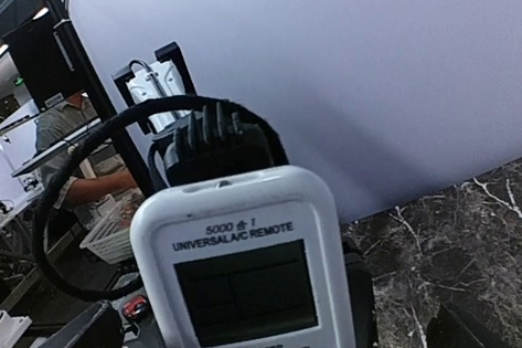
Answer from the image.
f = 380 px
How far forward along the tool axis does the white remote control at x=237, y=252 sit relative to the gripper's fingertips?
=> Roughly 0.5 cm ahead of the tips.
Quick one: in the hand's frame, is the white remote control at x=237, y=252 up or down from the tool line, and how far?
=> Shift 2.4 cm up.
